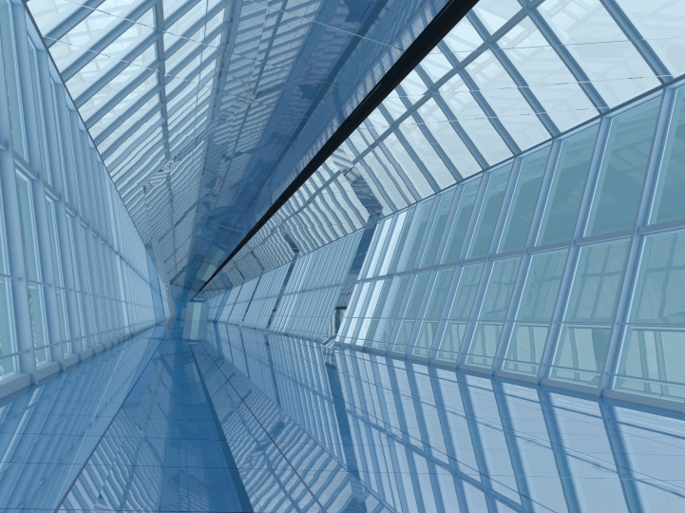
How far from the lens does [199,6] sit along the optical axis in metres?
8.78

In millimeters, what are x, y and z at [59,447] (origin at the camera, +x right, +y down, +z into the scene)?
(-1491, 960, 4721)

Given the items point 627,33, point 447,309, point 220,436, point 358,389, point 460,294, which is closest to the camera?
point 220,436

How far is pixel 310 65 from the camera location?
980cm

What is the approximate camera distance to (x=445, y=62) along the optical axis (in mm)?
9000

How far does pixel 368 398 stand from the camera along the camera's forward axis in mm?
8928

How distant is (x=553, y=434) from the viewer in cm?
670

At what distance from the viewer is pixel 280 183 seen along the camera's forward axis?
18422 millimetres

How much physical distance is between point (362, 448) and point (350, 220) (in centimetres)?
2435

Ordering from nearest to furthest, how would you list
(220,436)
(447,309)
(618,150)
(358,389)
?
1. (220,436)
2. (358,389)
3. (447,309)
4. (618,150)

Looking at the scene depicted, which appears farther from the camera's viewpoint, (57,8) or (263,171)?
(263,171)

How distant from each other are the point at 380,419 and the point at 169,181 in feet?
54.5

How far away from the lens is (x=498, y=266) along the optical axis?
34981 millimetres

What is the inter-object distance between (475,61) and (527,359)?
2574 cm

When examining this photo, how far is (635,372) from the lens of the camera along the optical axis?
36.3 m

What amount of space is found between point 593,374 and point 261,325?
1146 inches

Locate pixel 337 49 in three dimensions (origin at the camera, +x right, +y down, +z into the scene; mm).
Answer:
(-63, -2330, 9015)

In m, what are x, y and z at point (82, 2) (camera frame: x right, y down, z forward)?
(-3.27, -3.11, 9.70)

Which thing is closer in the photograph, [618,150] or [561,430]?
[561,430]

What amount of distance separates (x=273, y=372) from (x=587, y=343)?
2533 centimetres

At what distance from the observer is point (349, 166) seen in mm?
16277

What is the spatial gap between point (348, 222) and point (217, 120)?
1657cm
